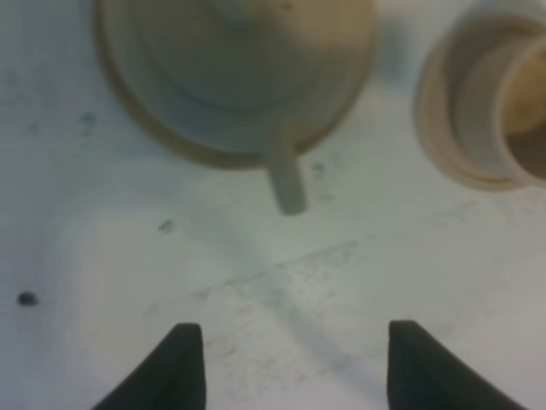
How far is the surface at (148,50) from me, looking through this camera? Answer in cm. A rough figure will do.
15 centimeters

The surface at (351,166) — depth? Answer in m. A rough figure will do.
0.23 meters

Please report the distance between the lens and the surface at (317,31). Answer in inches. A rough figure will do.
6 inches

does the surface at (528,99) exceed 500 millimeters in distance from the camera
Nope

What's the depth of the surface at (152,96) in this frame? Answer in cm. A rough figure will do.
17 centimeters

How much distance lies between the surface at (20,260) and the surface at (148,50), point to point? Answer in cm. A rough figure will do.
12 centimeters

